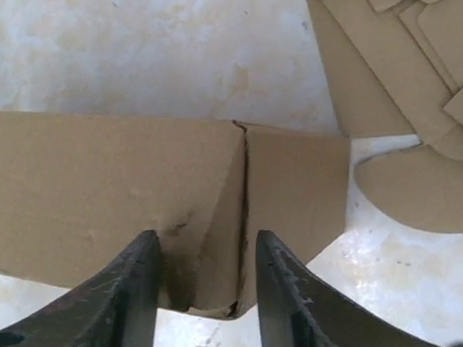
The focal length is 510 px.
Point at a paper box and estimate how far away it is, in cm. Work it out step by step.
Position in the image: (19, 195)
Edges: (33, 279), (56, 115)
Size in pixels = sqrt((56 - 33)^2 + (279 - 115)^2) = 166 px
True size: about 6.2 cm
Distance = focal length * true size / size in pixels = 510 * 6.2 / 166 = 19.0 cm
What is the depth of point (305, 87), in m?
0.336
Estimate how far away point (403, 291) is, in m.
0.311
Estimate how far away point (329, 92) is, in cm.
32.9
